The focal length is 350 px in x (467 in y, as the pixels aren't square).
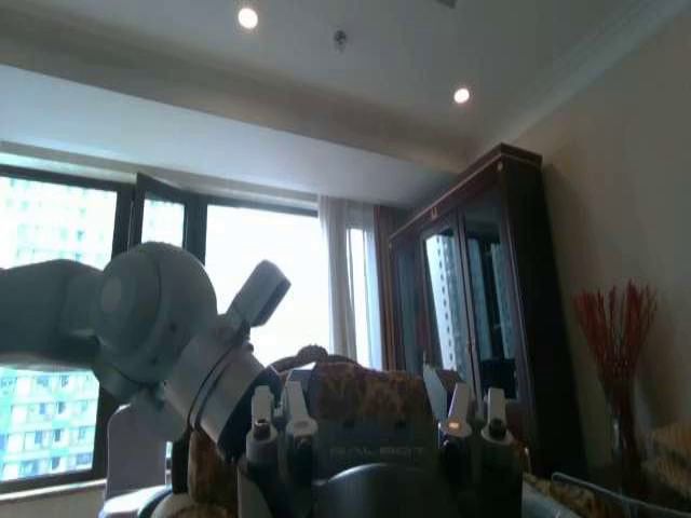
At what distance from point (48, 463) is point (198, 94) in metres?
1.92

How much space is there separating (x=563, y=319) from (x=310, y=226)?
6.318 ft

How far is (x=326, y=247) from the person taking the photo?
9.334 ft

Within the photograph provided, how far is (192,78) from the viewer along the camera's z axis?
1.90 m

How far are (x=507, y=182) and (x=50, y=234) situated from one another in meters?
2.78

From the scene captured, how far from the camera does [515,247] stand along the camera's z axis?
1700mm

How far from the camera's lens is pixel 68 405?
2.19 m

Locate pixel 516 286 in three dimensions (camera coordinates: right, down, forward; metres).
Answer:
(0.796, 0.076, 1.664)

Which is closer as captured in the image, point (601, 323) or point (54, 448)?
point (601, 323)

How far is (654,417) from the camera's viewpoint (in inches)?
55.38

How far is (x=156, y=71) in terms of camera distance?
5.988ft

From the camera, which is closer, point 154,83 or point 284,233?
point 154,83

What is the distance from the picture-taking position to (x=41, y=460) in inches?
83.13

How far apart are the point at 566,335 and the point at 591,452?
1.374 feet

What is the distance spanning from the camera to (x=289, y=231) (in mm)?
2917

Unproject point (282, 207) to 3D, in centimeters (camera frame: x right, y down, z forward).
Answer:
(-56.1, -35.9, 291.6)

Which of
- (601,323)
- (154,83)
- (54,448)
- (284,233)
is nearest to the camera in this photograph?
(601,323)

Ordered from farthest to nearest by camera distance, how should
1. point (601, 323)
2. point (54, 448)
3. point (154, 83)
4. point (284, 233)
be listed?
point (284, 233) → point (54, 448) → point (154, 83) → point (601, 323)

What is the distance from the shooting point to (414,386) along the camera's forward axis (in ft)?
4.71

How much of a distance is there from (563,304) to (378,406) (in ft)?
3.56

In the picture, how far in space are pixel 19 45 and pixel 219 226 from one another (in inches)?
51.82

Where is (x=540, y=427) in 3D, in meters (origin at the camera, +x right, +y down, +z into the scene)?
(0.846, 0.542, 1.544)
